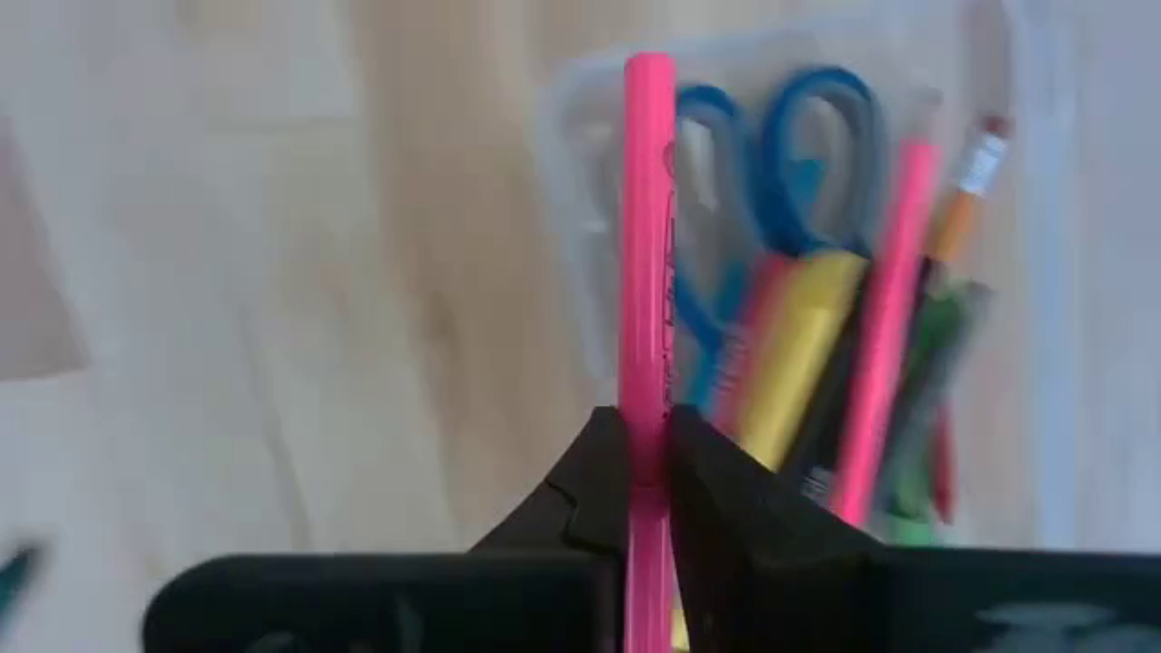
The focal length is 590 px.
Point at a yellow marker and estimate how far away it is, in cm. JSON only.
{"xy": [795, 338], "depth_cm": 14.4}
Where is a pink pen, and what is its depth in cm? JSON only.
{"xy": [897, 265], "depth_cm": 14.2}
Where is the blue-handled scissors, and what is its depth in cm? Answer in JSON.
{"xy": [768, 178], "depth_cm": 15.1}
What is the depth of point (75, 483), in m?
0.17
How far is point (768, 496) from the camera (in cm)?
7.1
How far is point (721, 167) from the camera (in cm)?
15.5
